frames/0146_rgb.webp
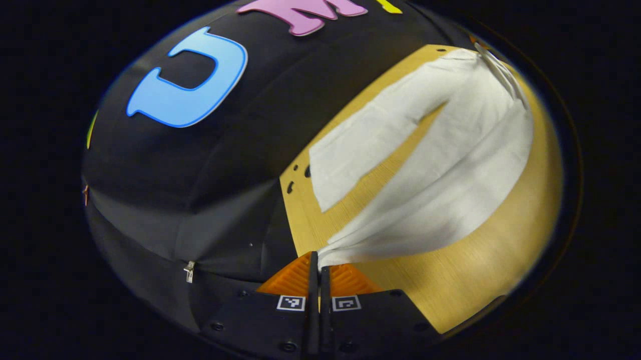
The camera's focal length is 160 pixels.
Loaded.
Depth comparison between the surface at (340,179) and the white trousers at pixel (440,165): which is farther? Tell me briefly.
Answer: That would be the surface at (340,179).
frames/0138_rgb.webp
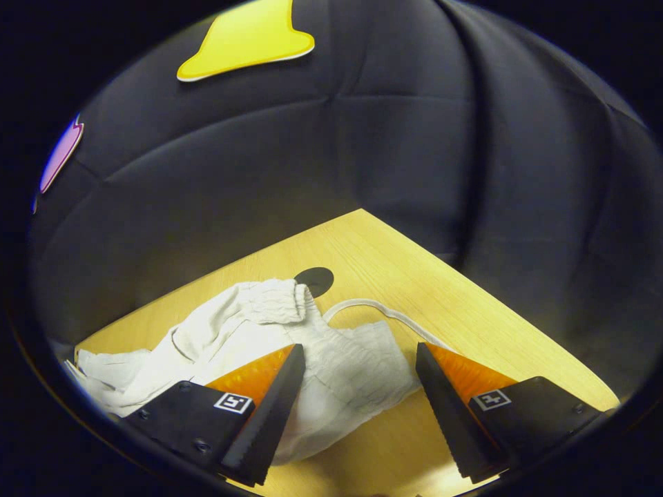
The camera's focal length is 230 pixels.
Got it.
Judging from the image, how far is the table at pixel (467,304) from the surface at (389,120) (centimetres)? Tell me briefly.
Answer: Straight line: 27.5 centimeters.
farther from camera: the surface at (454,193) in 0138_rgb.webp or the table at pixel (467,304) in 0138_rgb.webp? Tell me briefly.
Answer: The surface at (454,193) in 0138_rgb.webp, it's more distant.
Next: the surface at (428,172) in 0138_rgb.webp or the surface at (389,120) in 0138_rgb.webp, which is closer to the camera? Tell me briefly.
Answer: It looks like the surface at (389,120) in 0138_rgb.webp is nearer.
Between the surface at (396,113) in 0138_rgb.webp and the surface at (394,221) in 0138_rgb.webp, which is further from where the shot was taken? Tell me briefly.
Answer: It's the surface at (394,221) in 0138_rgb.webp.
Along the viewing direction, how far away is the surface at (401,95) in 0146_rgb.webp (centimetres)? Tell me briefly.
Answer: Approximately 33.9 centimeters.
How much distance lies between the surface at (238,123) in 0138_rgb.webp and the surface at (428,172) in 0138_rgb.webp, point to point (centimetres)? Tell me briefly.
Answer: Estimated: 29.8 centimeters.
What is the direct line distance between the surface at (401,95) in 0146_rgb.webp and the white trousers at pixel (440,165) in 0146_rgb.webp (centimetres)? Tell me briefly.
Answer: 27.4 centimeters or so.
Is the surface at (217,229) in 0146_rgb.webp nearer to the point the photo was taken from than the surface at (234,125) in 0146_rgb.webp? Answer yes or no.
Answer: no
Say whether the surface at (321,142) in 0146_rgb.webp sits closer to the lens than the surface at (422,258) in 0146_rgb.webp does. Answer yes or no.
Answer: no
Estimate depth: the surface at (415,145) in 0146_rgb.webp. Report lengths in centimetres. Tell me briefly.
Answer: The surface at (415,145) in 0146_rgb.webp sits about 26.4 centimeters away.
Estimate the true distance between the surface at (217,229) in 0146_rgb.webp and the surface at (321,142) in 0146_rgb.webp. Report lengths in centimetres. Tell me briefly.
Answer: About 51.6 centimeters apart.
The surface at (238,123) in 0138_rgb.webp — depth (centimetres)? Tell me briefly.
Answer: Roughly 18.8 centimeters.
